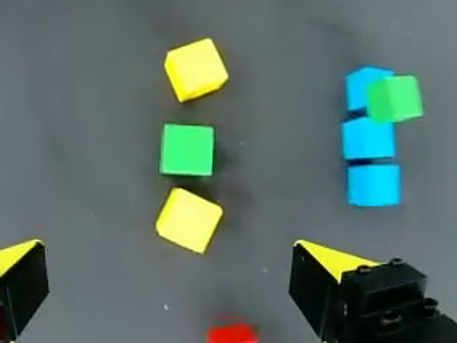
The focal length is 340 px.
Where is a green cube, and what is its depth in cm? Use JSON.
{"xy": [187, 147], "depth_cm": 20.2}
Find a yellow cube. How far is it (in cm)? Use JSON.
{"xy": [197, 73], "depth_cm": 21.0}
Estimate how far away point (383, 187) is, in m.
0.213
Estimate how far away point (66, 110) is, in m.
0.227
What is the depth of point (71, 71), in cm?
23.1
